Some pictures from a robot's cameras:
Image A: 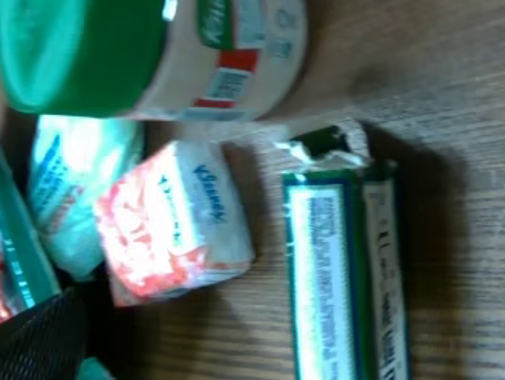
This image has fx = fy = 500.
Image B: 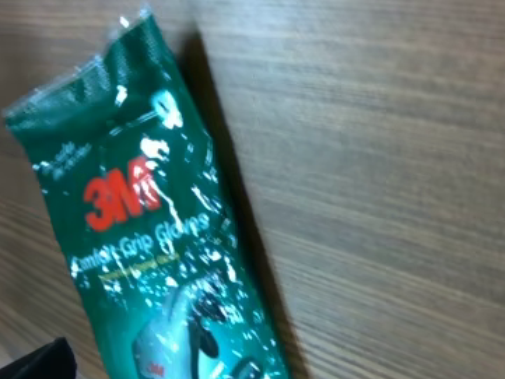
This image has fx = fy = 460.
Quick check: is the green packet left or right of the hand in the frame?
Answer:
Left.
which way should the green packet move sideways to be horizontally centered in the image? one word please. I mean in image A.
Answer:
Left.
